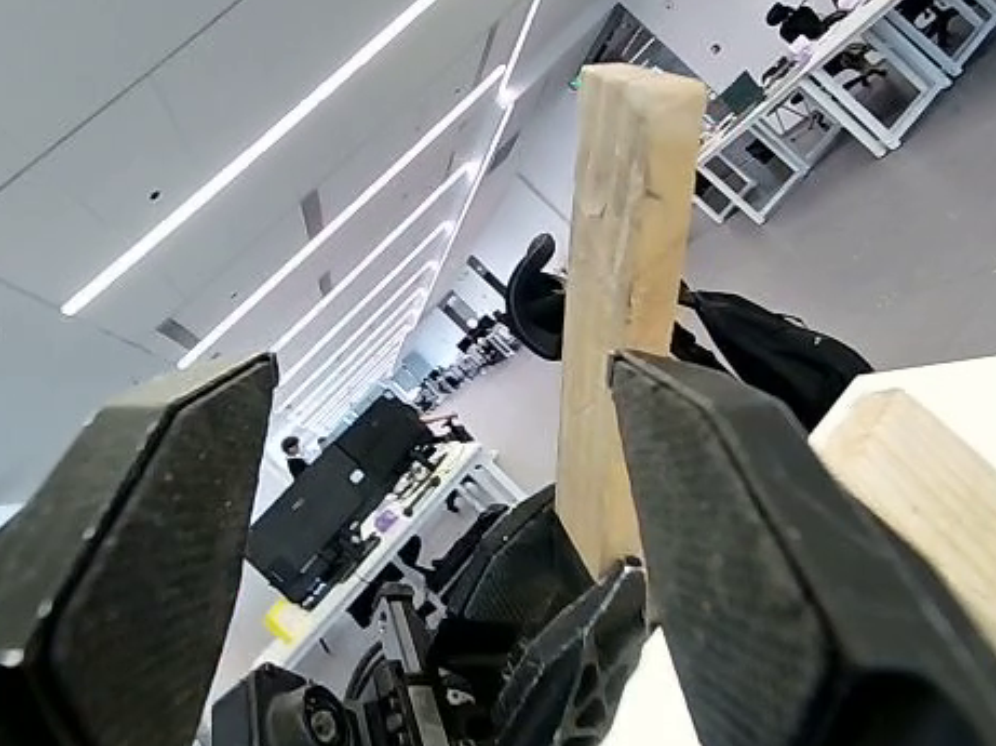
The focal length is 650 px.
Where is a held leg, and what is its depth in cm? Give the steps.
Position in the image: (625, 292)
Endpoints: (579, 554), (647, 70)
Span in pixels = sqrt((647 - 579)^2 + (554 - 70)^2) = 489 px
Actual span: about 9.9 cm
Depth = focal length * actual span / span in pixels = 650 * 9.9 / 489 = 13.2 cm
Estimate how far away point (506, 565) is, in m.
0.185
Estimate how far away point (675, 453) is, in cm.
7.5
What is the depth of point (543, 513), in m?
0.180
